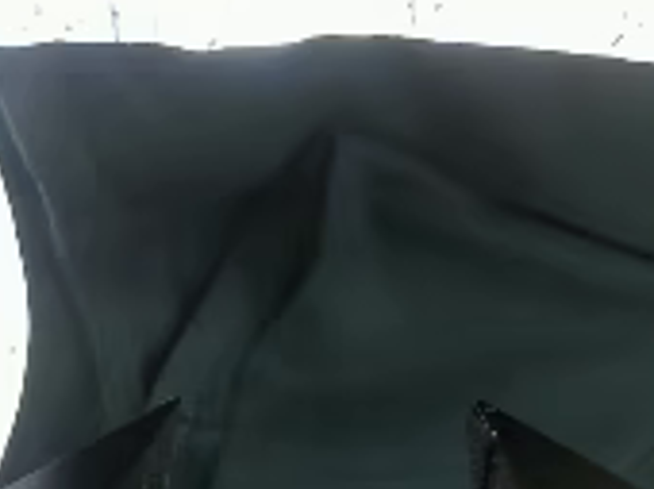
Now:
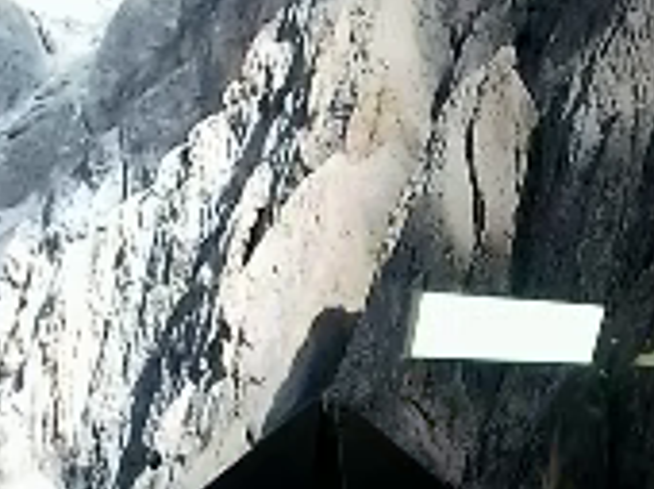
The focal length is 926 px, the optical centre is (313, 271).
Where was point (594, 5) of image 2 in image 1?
out of view
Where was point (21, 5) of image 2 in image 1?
out of view
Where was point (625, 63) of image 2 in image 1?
out of view
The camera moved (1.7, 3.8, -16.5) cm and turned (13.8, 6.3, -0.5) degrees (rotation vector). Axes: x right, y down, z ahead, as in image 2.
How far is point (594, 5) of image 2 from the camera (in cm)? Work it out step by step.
Match in image 1: out of view, so can't triangulate
Estimated depth ≈ 48.9 cm
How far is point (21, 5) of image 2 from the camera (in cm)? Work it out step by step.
Match in image 1: out of view, so can't triangulate
Estimated depth ≈ 37.4 cm
